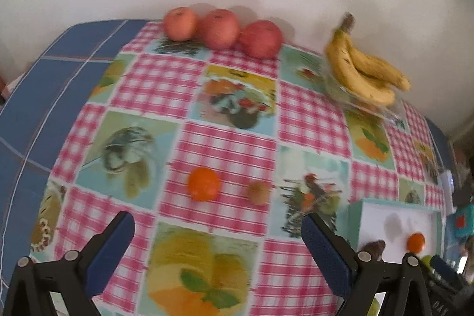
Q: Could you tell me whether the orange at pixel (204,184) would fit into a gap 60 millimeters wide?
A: Yes.
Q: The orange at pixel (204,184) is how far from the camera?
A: 197 millimeters.
